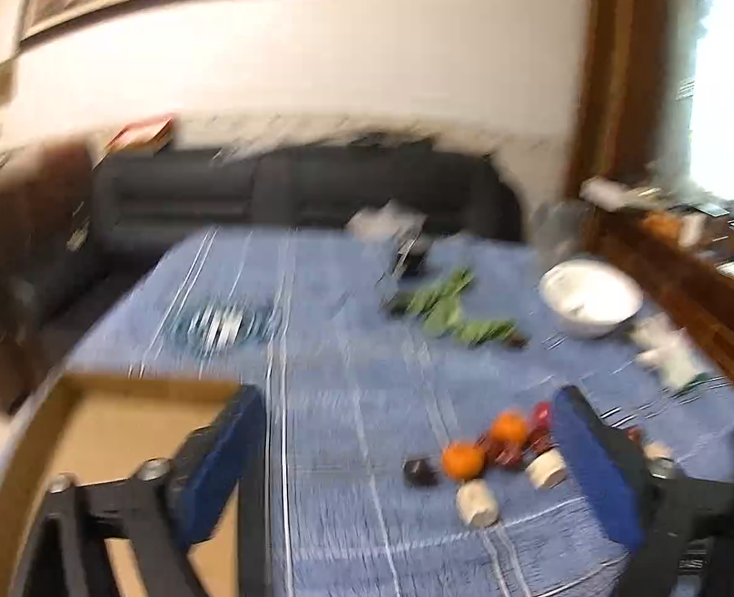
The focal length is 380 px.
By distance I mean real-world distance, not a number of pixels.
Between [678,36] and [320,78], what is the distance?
1.467 meters

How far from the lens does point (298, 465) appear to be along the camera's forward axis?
29.3 cm

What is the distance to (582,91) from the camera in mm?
1157

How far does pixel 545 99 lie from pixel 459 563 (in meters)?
1.797

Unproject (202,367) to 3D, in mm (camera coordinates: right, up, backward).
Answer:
(-182, -76, -388)

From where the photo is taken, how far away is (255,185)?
1.332 metres

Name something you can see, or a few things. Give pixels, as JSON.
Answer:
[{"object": "cardboard box", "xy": [101, 459]}]

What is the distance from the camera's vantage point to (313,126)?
148.6 cm

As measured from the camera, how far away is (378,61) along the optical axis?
1364 mm

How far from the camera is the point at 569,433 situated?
95 mm

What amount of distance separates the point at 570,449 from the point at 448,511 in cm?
20.4

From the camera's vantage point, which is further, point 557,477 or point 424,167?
point 424,167

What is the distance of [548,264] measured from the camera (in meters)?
0.603

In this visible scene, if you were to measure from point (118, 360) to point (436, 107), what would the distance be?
1517 mm

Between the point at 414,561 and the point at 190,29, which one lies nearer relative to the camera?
the point at 414,561

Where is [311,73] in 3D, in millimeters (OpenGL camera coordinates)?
(-253, 929, -1383)

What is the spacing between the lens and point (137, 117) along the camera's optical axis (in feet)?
4.630

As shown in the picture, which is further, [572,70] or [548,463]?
[572,70]
